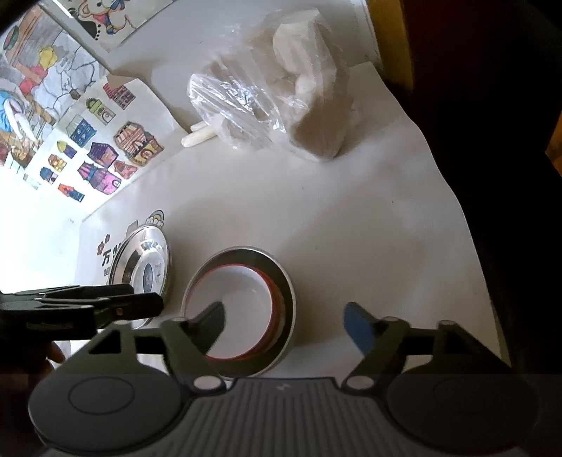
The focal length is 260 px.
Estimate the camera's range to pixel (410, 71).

24.9 centimeters

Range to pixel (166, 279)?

30.5 centimeters

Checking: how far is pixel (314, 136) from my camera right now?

27.0 centimeters

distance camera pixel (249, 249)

24.2 centimeters

